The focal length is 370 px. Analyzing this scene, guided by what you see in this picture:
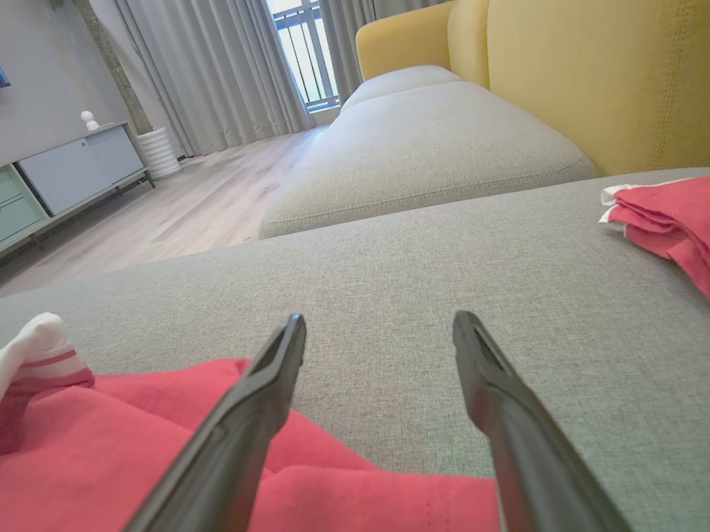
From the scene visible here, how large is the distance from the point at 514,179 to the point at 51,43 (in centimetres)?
340.7

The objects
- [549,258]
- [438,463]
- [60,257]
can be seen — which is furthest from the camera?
[60,257]

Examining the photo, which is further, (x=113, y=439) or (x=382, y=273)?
(x=382, y=273)

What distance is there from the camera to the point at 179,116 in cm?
366.2

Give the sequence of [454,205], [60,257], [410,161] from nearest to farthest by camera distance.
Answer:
1. [454,205]
2. [410,161]
3. [60,257]

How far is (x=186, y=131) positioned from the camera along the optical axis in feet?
12.218

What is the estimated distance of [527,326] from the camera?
0.192m

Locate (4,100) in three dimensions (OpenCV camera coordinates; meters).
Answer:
(-2.080, -0.982, 2.230)

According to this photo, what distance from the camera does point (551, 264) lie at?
23.5 centimetres

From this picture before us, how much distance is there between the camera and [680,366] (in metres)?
0.151

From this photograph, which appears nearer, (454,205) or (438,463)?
(438,463)

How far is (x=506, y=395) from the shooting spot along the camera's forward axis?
7.2 cm

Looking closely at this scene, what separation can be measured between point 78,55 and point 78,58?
26mm

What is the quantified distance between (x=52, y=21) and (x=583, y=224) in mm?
3687

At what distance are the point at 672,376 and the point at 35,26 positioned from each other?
11.956 ft

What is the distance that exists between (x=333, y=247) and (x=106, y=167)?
276.5 centimetres

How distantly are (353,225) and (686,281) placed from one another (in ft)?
0.919

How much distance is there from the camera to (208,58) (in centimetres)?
341.1

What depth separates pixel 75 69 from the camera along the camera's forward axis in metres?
2.759

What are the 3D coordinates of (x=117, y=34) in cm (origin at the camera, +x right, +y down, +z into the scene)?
(-198.6, -194.4, 321.3)

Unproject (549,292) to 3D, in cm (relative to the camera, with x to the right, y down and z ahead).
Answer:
(11.7, 1.6, 21.2)

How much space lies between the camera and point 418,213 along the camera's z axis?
0.382m

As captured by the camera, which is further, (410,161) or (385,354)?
(410,161)
